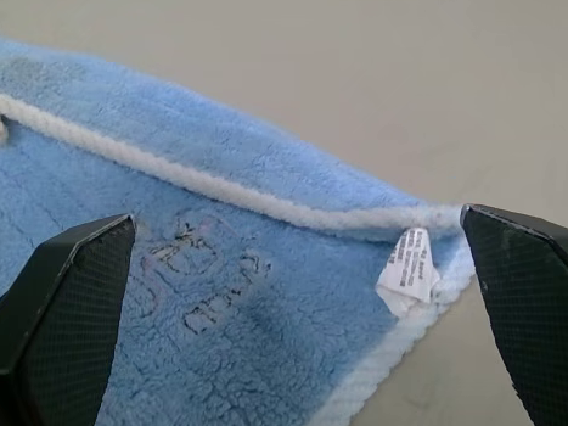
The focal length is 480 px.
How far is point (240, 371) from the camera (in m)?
0.136
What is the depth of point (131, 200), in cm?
18.6
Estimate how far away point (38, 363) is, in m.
0.062
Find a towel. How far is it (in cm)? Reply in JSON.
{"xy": [259, 337], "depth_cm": 14.5}
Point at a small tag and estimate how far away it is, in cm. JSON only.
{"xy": [409, 276], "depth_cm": 15.1}
